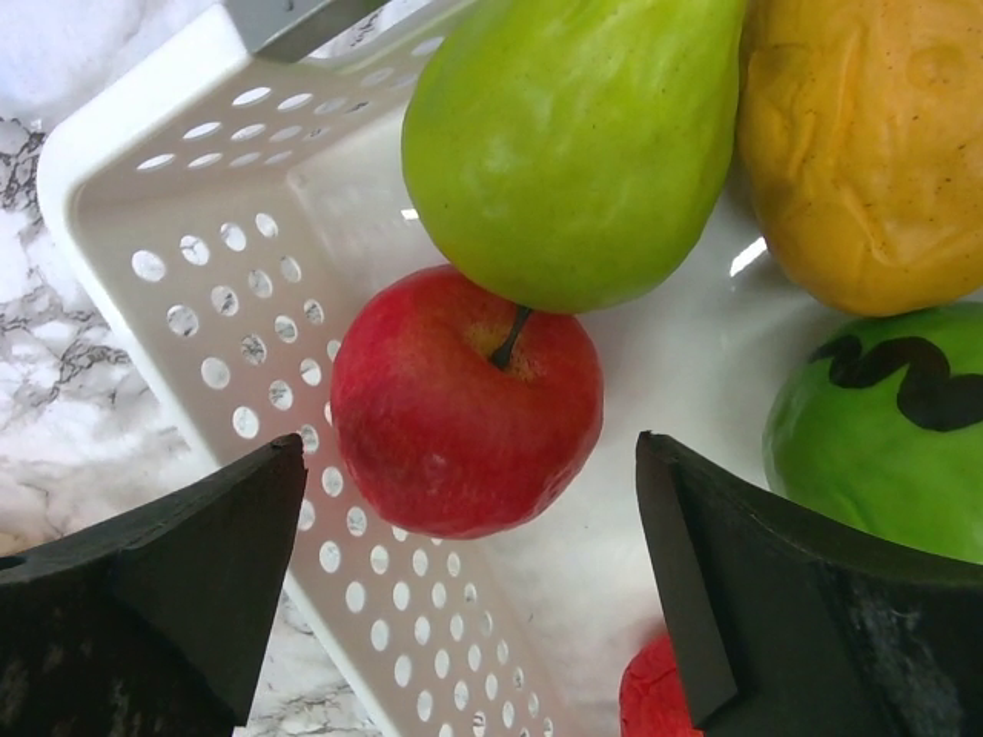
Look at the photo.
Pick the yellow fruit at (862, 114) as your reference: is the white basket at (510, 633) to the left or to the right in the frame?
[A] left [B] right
[A]

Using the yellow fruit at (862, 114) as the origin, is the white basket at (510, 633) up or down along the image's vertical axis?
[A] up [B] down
[B]

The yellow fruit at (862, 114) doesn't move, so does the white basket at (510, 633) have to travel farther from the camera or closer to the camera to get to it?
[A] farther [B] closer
[B]

